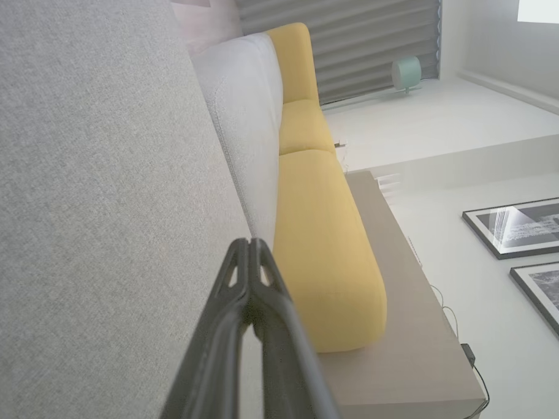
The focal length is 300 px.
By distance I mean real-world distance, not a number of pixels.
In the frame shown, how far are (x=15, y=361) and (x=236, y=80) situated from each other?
2.649 feet

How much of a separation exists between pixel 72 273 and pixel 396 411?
40.68 inches

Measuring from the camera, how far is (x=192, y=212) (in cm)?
30.9

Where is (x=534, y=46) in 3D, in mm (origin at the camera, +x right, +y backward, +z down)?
(2165, -2639, -1385)

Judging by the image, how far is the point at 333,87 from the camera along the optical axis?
373.6 centimetres

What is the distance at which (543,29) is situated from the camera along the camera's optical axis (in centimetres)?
250.8

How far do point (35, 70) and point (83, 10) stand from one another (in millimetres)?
80

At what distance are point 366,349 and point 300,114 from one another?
1761 mm

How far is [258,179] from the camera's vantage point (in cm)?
84.6

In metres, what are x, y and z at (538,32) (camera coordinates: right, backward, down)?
(2.147, -2.558, -1.466)

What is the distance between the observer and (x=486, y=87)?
312.9 centimetres

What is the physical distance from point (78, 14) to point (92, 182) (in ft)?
0.400

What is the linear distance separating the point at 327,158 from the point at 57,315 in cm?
156.4

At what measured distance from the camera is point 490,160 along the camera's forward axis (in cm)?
212.2

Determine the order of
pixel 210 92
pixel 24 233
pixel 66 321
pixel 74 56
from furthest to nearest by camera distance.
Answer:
pixel 210 92 > pixel 74 56 > pixel 66 321 > pixel 24 233

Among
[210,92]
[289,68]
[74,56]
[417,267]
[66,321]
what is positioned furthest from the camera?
[289,68]

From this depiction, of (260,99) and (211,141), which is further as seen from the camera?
(260,99)

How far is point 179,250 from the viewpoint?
0.272 m

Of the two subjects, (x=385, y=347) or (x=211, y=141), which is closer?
(x=211, y=141)

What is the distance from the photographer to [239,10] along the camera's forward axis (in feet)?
10.726

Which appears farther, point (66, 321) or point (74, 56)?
point (74, 56)

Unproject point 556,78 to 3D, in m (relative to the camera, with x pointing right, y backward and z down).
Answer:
(2.229, -2.516, -1.058)

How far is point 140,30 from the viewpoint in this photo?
271mm
